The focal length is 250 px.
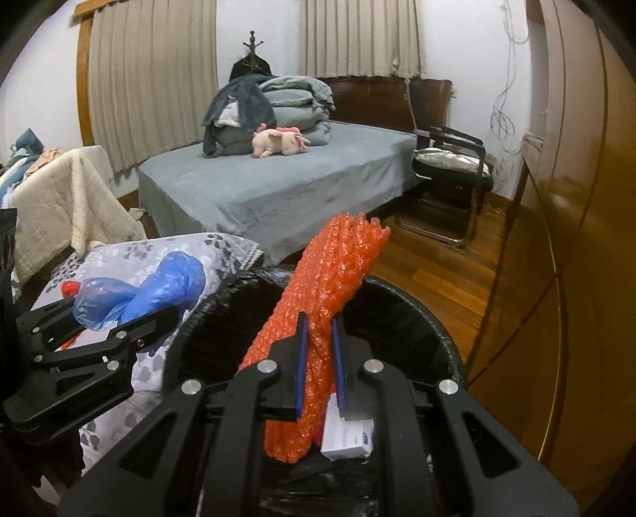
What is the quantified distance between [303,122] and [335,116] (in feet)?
4.488

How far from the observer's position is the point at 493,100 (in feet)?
4.206

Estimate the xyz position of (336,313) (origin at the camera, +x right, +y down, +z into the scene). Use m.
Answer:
(0.008, 0.025, 0.116)

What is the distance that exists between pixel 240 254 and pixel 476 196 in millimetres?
1256

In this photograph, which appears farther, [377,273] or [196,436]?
[377,273]

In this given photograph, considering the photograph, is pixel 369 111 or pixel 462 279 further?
pixel 369 111

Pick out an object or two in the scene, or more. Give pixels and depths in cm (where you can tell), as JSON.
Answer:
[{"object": "orange foam net", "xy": [326, 302]}, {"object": "small white box", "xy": [346, 434]}, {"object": "bin", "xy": [417, 318], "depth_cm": 29.3}]

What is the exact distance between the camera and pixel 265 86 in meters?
1.209

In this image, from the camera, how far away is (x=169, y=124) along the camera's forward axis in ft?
6.278

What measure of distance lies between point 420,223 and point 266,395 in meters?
1.583

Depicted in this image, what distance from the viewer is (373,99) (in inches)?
77.51

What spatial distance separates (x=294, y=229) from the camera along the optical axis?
96.3 centimetres

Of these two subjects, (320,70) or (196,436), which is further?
(320,70)

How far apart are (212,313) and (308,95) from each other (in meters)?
1.367

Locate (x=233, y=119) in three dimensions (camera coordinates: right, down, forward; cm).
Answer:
(-51.2, -84.0, 121.3)

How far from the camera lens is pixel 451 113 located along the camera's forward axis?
1616mm

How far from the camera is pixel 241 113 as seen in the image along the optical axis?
1197 millimetres

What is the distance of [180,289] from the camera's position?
0.143 meters
